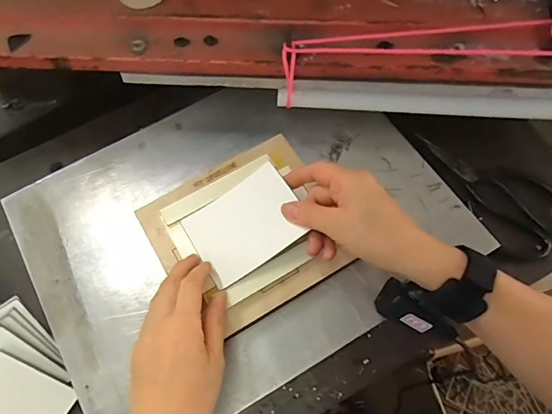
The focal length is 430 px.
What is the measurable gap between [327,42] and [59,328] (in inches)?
14.88

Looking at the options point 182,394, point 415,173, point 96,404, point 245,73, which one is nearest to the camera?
point 182,394

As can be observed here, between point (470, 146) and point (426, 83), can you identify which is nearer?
point (426, 83)

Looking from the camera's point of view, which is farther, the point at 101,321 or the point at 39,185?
the point at 39,185

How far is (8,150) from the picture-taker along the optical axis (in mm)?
627

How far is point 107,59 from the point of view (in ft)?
1.410

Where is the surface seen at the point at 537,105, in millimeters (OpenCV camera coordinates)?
(256, -99, 446)

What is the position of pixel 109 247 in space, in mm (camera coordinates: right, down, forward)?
(-174, 42, 437)

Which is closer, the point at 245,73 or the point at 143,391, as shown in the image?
the point at 143,391

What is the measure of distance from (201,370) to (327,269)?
15.8 cm

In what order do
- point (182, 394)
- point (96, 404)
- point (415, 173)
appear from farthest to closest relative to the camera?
point (415, 173)
point (96, 404)
point (182, 394)

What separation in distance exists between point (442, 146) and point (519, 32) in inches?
5.48

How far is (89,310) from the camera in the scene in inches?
16.12

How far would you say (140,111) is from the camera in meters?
0.566

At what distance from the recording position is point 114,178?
47.1 cm

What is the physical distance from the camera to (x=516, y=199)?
49.3 cm

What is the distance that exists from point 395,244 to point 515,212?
0.215m

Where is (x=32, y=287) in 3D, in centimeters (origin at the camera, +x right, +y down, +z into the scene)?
(-25.0, 8.3, 42.2)

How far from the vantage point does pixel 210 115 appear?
20.18 inches

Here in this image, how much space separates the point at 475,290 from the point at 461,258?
0.026 meters

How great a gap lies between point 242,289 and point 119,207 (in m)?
0.169

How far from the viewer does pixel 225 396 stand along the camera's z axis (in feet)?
1.235

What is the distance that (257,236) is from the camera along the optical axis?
409mm
